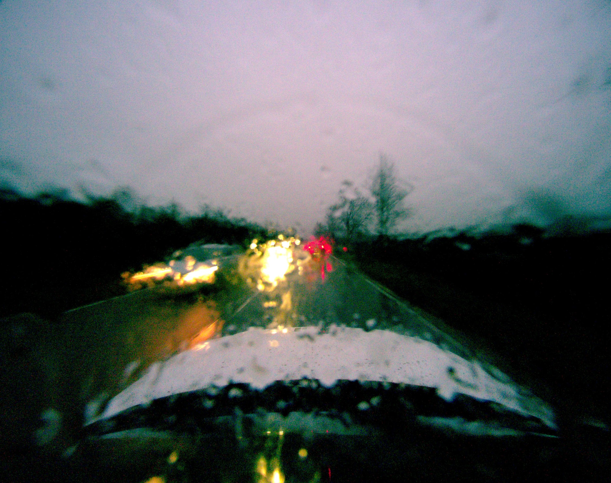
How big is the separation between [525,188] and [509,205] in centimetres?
59

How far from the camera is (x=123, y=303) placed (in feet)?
19.1

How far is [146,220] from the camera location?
14.2 meters

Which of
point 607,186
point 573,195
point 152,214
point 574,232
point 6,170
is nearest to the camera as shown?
point 607,186

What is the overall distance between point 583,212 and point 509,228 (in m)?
2.09

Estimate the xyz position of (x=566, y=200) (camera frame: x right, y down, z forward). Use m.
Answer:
(6.71, -1.02, 5.98)

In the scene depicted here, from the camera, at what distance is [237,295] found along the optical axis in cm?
671

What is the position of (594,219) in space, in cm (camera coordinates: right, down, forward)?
(603, -43, 483)

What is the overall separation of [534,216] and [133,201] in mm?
17787

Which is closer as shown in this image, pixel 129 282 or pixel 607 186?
pixel 607 186

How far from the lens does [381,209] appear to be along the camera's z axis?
19.0m

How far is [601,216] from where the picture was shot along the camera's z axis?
5.02m

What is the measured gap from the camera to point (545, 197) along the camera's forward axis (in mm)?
6362

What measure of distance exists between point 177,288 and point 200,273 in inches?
34.6

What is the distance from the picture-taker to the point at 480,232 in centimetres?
808

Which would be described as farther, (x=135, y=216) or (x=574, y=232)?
(x=135, y=216)

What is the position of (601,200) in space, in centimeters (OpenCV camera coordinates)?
(612, -82, 479)

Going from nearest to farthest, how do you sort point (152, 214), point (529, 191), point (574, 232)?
point (574, 232) < point (529, 191) < point (152, 214)

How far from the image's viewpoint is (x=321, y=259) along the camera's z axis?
1930 centimetres

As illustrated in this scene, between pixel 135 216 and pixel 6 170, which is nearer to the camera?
pixel 6 170

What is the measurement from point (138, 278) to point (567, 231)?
15.4m

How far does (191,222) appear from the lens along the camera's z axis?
21.4 meters

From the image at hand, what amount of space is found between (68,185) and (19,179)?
2185 millimetres
